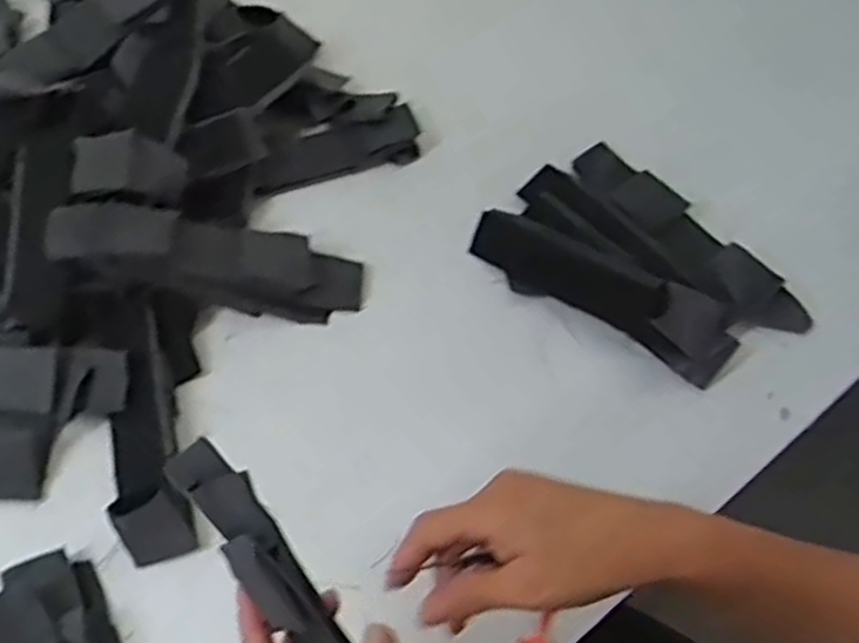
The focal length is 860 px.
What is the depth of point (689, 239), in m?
0.652
